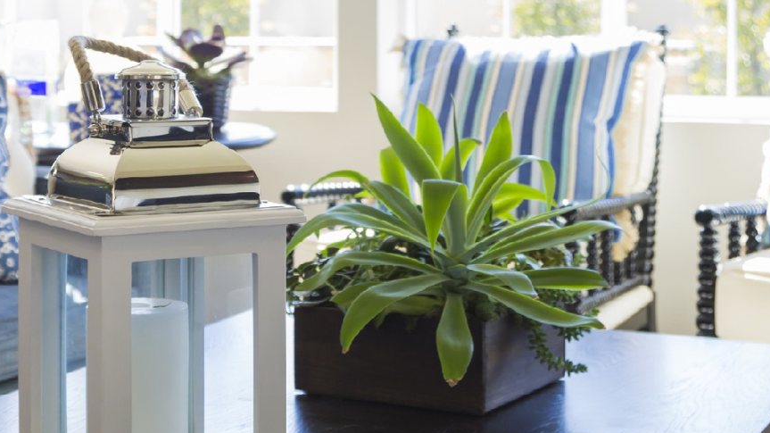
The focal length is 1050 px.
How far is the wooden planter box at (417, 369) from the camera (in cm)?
110.5
